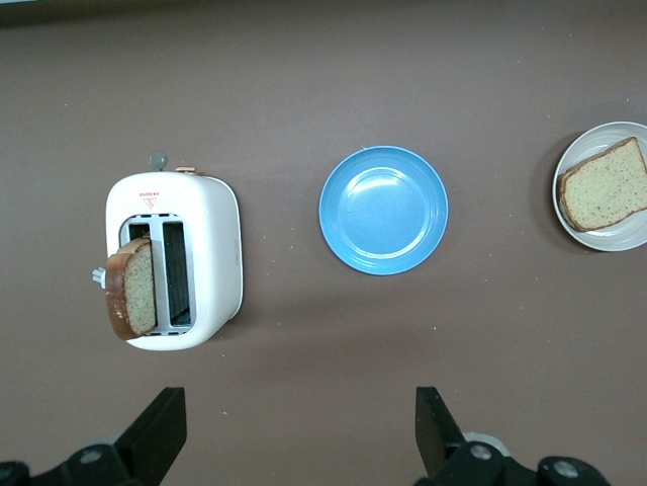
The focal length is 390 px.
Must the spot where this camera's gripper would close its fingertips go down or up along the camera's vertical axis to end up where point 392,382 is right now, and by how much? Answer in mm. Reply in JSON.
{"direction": "down", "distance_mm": 163}

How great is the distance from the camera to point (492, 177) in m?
0.621

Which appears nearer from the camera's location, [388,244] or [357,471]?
[388,244]

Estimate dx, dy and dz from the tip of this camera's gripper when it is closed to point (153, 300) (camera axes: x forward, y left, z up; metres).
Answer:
(0.316, 0.204, -0.003)

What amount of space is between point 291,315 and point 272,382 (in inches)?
4.71

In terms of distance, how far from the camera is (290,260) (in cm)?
63.6

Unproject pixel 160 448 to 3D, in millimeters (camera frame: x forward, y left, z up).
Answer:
(127, 55, -66)

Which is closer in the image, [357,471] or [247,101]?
[247,101]

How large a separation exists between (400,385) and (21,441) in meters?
0.656

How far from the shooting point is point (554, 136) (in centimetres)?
61.4

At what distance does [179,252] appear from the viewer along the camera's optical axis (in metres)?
0.518

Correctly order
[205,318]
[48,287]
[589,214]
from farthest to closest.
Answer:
[48,287]
[589,214]
[205,318]

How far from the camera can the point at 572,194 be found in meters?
0.597

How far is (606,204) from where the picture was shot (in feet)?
1.980

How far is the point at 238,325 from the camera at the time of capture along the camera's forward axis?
647mm

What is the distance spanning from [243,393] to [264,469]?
5.56 inches

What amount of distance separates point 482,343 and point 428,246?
0.634 feet

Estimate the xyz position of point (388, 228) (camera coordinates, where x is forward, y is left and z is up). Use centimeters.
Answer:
(62.2, -9.8, 3.0)

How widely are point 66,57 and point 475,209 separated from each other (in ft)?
2.256

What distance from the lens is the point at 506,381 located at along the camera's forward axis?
0.654 metres

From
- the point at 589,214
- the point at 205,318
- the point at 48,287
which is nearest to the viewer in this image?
the point at 205,318

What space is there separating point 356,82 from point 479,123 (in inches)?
8.03

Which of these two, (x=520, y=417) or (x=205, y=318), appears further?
(x=520, y=417)

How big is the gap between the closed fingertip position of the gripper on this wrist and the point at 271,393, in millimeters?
533

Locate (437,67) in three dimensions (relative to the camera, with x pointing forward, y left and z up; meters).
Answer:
(0.605, -0.171, 0.280)

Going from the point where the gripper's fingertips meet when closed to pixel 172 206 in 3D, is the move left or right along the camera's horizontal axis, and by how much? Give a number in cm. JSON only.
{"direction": "left", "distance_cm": 17.4}

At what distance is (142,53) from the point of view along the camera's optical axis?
605 millimetres
